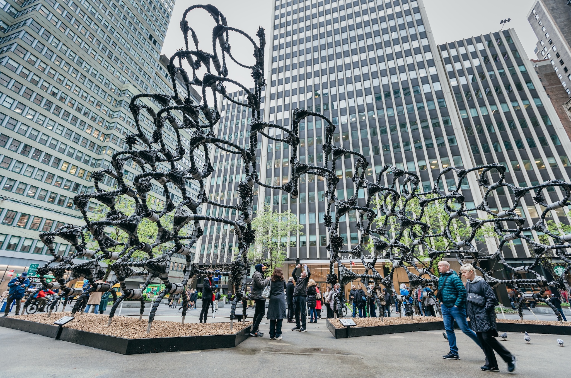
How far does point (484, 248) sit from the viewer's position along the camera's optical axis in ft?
105

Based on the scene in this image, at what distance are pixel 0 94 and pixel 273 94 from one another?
42.1 metres

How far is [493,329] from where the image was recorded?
4.25 metres

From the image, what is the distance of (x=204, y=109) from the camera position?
270 inches

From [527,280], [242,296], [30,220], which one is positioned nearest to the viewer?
[242,296]

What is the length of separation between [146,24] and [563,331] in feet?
294

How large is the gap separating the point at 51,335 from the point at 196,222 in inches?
179

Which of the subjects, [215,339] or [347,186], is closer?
[215,339]

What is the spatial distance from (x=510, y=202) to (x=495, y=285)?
3502 cm

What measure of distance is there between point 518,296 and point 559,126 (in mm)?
30253

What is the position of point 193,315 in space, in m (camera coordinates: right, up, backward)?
(-5.92, -8.19, -16.08)

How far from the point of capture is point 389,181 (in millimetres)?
37906

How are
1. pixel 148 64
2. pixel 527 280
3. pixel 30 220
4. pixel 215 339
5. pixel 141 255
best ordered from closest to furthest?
1. pixel 215 339
2. pixel 527 280
3. pixel 141 255
4. pixel 30 220
5. pixel 148 64

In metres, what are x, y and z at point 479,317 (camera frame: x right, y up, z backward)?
(3.40, -2.26, -4.38)

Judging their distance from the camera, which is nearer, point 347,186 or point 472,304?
point 472,304

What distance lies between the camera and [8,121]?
117 feet

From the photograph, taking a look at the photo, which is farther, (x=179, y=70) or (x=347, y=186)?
(x=347, y=186)

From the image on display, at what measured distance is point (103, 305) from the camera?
13.5m

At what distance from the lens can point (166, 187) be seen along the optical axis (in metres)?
6.56

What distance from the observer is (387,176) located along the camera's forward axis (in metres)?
38.1

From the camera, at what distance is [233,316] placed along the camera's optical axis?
612 cm

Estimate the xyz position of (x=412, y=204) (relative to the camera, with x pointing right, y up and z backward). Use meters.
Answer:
(12.01, -1.49, -23.62)

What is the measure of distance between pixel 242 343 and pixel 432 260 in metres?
8.80
